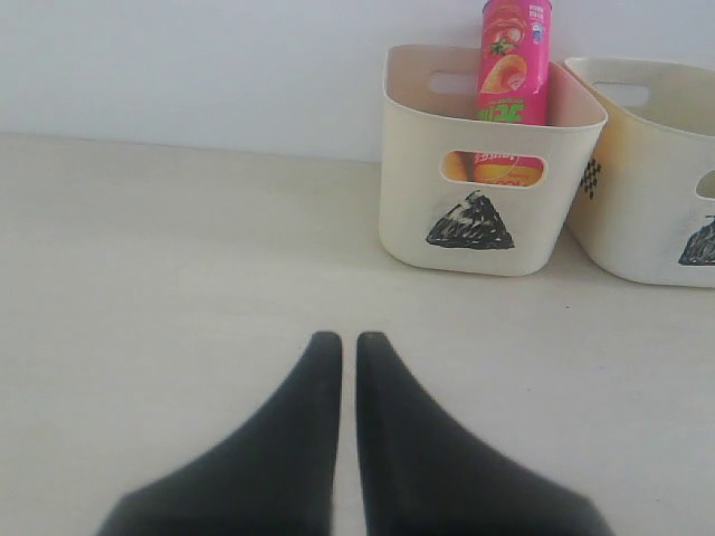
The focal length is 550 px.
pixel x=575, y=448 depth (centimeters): 33.9
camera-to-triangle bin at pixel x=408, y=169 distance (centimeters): 44.0
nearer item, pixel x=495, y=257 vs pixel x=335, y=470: pixel x=335, y=470
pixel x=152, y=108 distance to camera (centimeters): 65.9
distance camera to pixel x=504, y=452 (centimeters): 33.2
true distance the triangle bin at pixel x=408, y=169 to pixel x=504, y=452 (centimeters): 22.0
